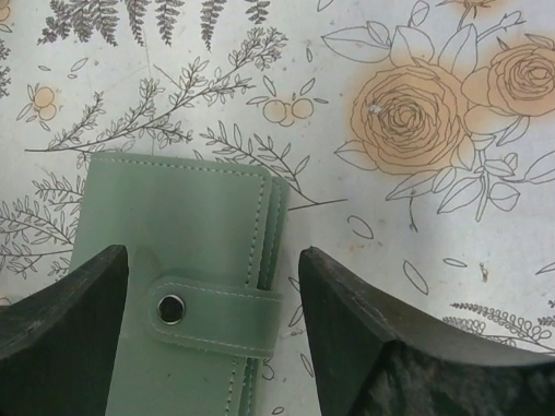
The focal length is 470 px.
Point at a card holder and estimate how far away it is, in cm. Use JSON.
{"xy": [192, 212], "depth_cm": 16.5}
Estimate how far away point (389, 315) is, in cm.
9.1
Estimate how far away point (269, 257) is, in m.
0.160
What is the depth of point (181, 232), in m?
0.165
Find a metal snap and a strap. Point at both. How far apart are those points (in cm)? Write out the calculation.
Metal snap: at (170, 309), depth ≈ 15.6 cm
Strap: at (228, 320), depth ≈ 15.2 cm
Offset in the image plane ≈ 1.9 cm
Depth offset = 15.6 - 15.2 = 0.4 cm
Straight-line distance = √(offset in the image plane² + depth offset²) = √(1.9² + 0.4²) = 1.9 cm
